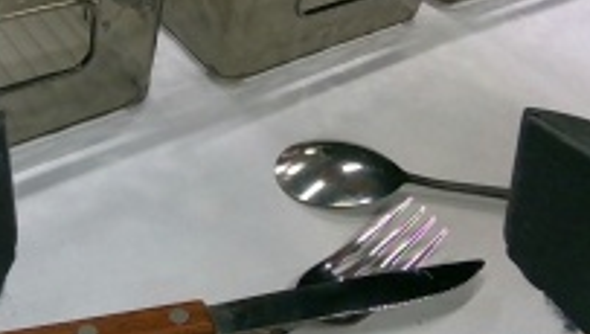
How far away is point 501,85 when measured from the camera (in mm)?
352

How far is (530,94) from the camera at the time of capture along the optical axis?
0.353m

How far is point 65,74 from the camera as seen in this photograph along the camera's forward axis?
220mm

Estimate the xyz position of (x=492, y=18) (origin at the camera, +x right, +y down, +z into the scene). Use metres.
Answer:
(0.121, -0.093, 0.403)

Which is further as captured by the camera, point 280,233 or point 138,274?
point 280,233

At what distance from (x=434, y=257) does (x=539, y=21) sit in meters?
0.232

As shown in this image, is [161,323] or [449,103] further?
[449,103]

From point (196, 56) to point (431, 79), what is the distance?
12.6 centimetres

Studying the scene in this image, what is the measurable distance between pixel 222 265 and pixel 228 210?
2.5cm

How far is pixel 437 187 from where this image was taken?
0.907 feet

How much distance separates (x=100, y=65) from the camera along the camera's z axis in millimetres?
229

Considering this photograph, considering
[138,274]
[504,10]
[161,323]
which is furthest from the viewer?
[504,10]

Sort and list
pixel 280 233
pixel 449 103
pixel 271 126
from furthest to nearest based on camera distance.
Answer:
pixel 449 103, pixel 271 126, pixel 280 233

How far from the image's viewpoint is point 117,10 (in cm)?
21.6

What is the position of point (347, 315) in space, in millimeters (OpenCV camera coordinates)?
(16, 47, 211)

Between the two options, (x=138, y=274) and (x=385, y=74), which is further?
(x=385, y=74)

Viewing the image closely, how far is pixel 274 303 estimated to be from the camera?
0.204 meters

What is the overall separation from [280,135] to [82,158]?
0.086 m

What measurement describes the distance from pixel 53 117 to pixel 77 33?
2.50 inches

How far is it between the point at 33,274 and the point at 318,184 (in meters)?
0.116

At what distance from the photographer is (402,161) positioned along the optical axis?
0.286 metres

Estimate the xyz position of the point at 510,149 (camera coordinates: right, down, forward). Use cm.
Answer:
(10.0, -0.9, 31.4)

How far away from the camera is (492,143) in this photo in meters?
0.313
